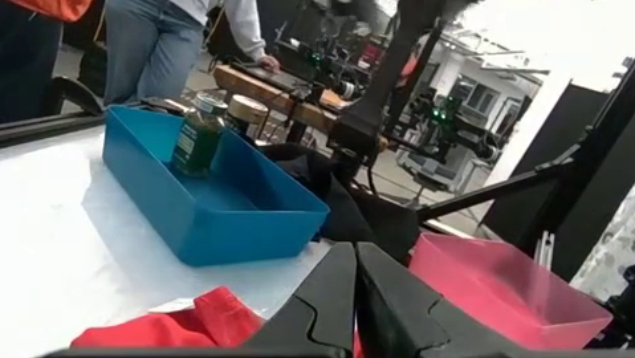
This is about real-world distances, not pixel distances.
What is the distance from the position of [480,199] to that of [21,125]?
2.239 feet

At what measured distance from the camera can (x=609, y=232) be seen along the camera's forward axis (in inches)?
57.80

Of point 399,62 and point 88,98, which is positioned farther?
point 399,62

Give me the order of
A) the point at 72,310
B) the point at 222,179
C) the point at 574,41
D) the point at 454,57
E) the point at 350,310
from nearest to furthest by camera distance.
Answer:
the point at 350,310
the point at 72,310
the point at 222,179
the point at 574,41
the point at 454,57

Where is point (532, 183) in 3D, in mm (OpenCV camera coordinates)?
(364, 8, 724)

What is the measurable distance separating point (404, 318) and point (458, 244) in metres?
0.61

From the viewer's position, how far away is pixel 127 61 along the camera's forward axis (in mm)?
1500

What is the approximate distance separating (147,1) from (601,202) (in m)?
1.74

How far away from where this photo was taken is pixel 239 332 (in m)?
0.32

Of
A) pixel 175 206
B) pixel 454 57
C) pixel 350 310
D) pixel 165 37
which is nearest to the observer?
pixel 350 310

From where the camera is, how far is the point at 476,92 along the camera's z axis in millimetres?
3972

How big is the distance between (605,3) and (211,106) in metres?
4.03

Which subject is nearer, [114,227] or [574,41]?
[114,227]

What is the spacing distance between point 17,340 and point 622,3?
4.34 m

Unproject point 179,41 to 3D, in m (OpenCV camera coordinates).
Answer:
(-0.479, -0.477, 1.503)

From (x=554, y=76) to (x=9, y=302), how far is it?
4191mm

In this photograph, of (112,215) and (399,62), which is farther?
(399,62)

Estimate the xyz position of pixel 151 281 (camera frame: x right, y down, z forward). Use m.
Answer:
(-0.143, 0.089, 0.367)

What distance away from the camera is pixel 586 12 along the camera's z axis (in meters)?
3.54

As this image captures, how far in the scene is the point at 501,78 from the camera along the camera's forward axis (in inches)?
153.36

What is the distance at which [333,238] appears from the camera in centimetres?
59.7

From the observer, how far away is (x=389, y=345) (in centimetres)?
7.2

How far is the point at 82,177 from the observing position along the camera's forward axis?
0.48 meters
